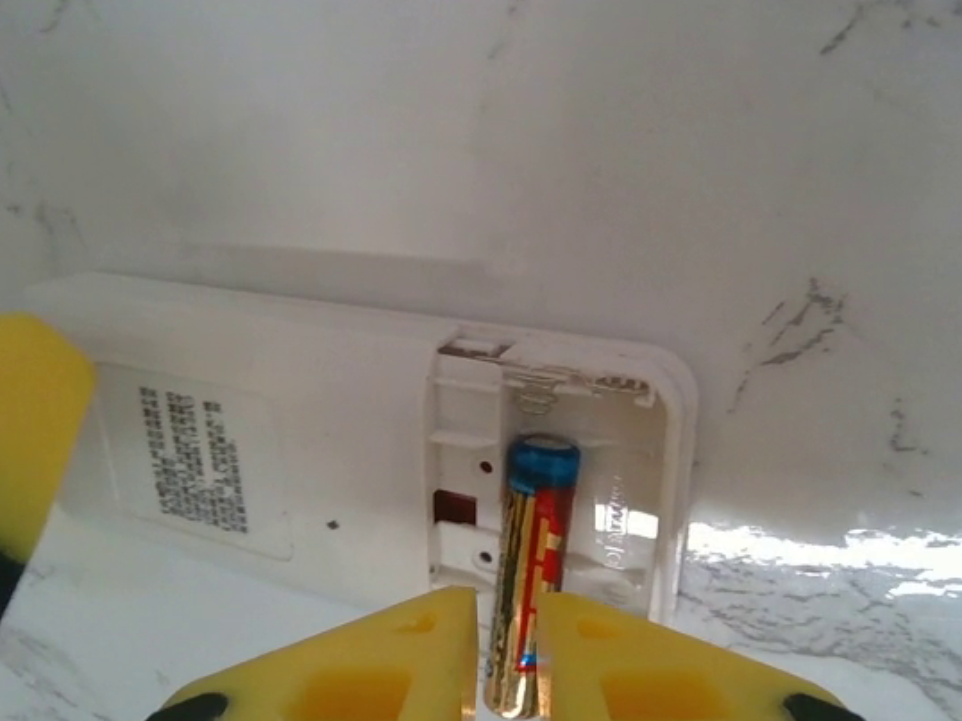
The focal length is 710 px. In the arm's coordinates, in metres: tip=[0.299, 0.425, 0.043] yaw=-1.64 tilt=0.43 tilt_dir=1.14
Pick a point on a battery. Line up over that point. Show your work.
Battery: at (542, 473)
Spot straight below the gripper: (542, 575)
Error right in the image ≈ -0.001 m
Error up in the image ≈ 0.016 m
Image right, in the arm's axes = (cos(yaw), sin(yaw)) = (cos(-1.64), sin(-1.64)) = (-0.069, -0.998)
Image up, in the arm's axes = (-sin(yaw), cos(yaw)) = (0.998, -0.069)
Move = error right × image right + error up × image up = -0.001 × (-0.069, -0.998) + 0.016 × (0.998, -0.069) = (0.016, 0.000) m
Goal = tip + move = (0.299, 0.425) + (0.016, 0.000) = (0.315, 0.425) m
Length of the move = √(0.016² + 0.000²) = 0.016 m
Lined up to begin with (within 0.02 m)? 0.016 < 0.02, so yes
